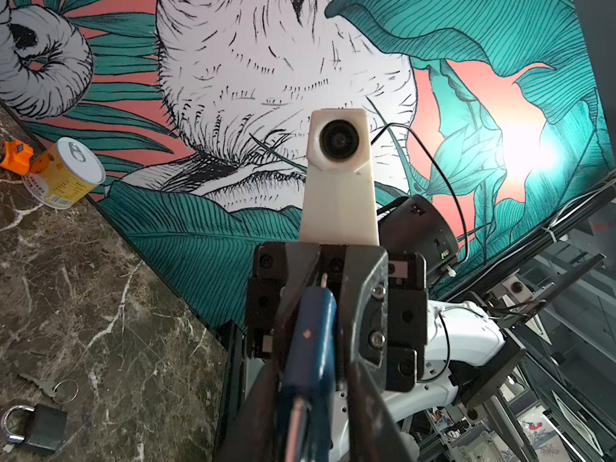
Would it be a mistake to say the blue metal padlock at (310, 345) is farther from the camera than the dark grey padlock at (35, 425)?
yes
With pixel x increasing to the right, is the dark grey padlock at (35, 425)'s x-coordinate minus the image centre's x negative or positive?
negative
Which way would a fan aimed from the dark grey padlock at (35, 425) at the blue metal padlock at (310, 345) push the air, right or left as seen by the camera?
right
